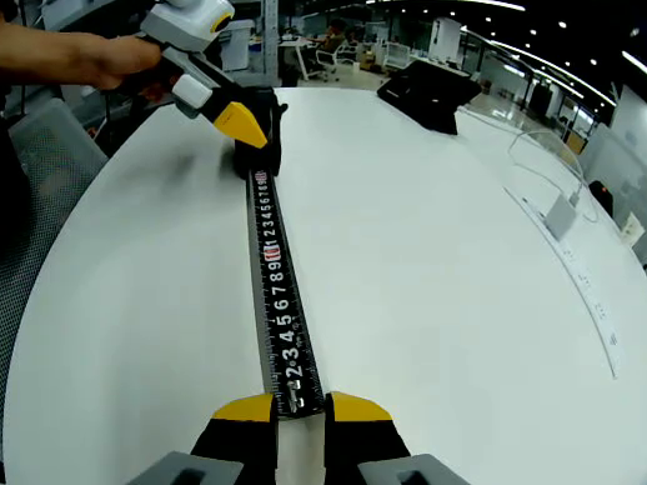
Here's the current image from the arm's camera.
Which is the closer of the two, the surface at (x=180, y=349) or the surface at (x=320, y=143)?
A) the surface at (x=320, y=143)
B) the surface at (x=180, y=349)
B
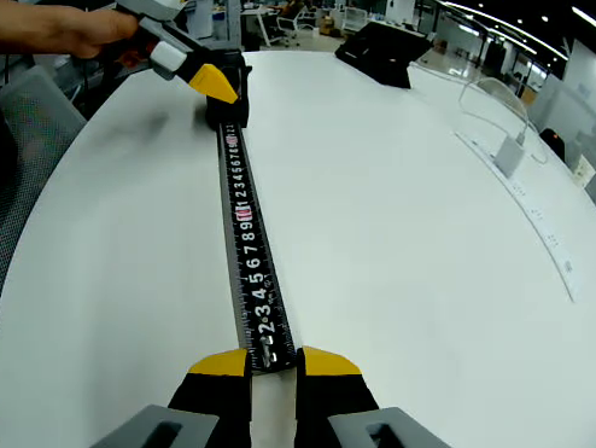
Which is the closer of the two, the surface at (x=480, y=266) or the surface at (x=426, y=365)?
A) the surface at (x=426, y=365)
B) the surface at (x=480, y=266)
A
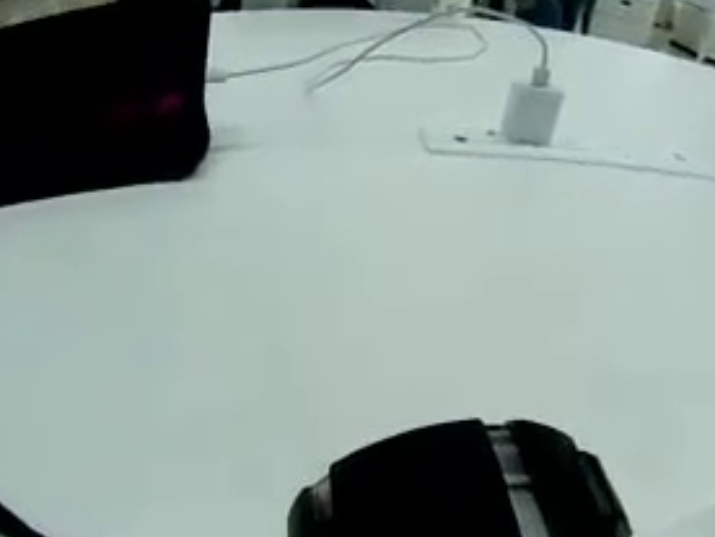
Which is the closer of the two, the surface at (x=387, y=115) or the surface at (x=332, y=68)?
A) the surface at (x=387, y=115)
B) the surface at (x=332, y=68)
A
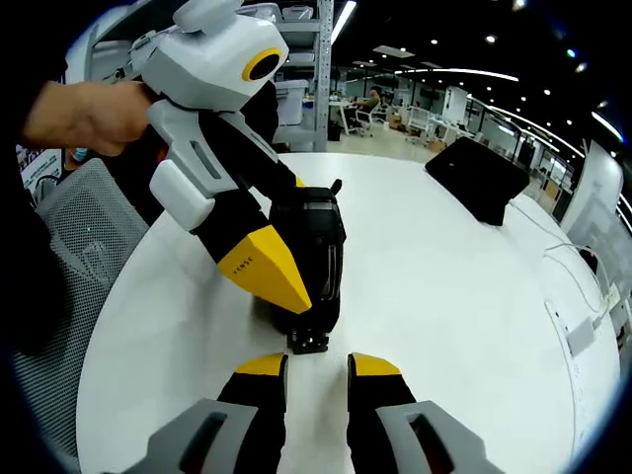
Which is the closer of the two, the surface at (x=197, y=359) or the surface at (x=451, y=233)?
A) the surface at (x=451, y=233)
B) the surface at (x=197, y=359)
B
